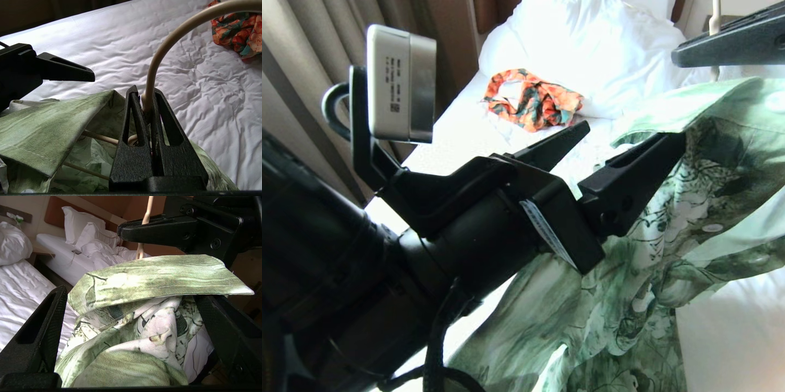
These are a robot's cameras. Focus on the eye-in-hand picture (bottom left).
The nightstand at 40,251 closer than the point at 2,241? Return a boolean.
false
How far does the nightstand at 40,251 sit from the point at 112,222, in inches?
About 53.3 inches.
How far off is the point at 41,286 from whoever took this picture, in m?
The depth is 0.861 meters.
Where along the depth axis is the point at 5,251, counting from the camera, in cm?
The depth is 84.4 centimeters.
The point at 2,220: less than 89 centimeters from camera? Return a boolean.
false
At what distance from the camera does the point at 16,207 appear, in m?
1.597 meters from the camera.
